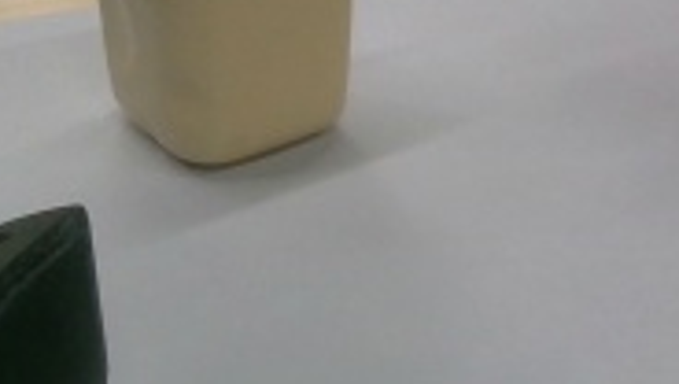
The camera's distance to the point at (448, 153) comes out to 34.2 centimetres.
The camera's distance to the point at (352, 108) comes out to 37.3 centimetres.
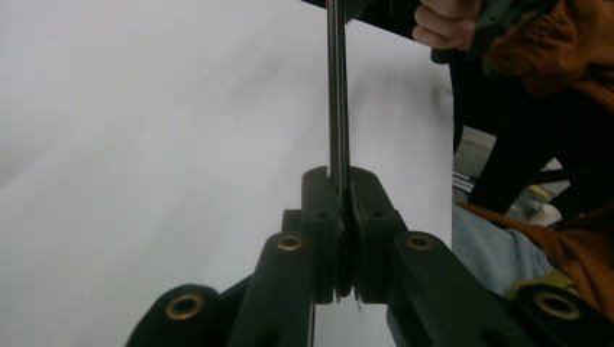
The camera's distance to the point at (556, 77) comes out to 33.0 centimetres.
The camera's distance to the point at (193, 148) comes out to 24.3 centimetres.
